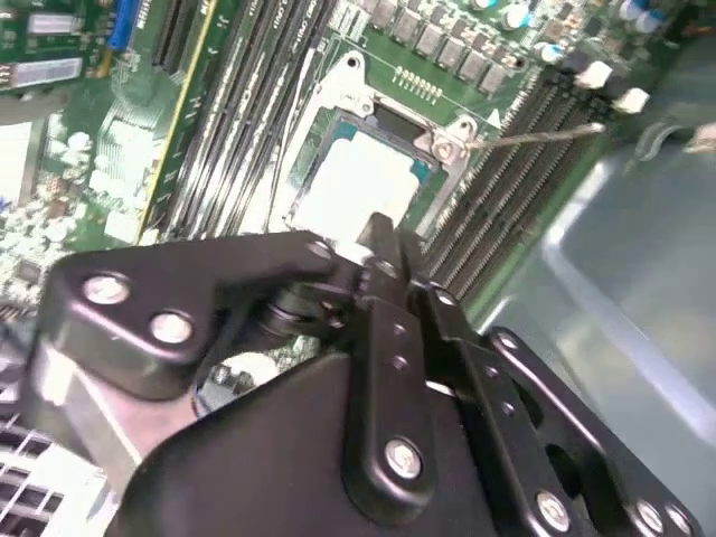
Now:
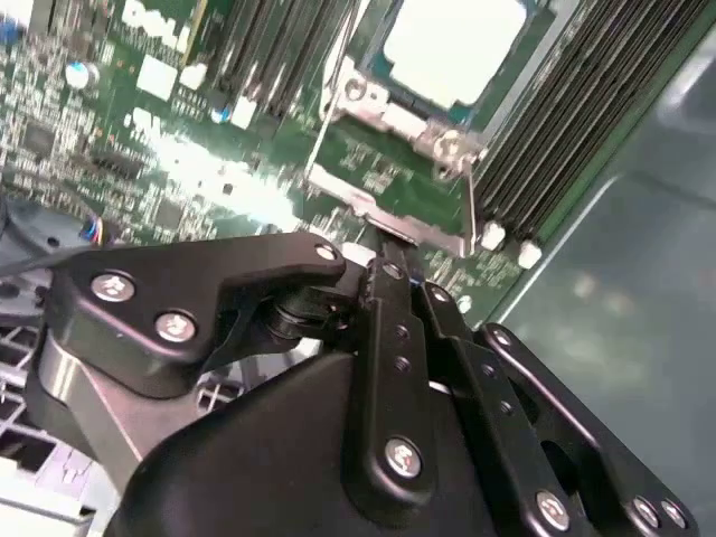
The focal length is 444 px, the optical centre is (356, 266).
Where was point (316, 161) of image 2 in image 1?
hidden
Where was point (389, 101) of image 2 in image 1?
hidden
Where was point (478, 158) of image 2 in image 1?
hidden
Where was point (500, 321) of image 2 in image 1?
hidden
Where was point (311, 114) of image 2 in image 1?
hidden
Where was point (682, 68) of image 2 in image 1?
[562, 210]
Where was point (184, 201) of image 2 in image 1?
hidden
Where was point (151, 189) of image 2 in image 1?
hidden
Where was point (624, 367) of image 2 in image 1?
hidden
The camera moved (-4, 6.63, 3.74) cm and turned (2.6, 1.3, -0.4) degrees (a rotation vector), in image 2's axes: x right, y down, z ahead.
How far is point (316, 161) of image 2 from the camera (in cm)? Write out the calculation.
Match in image 1: hidden, so can't triangulate
Depth: about 19.6 cm
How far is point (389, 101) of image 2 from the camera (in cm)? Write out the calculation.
Match in image 1: hidden, so can't triangulate
Depth: about 18.3 cm
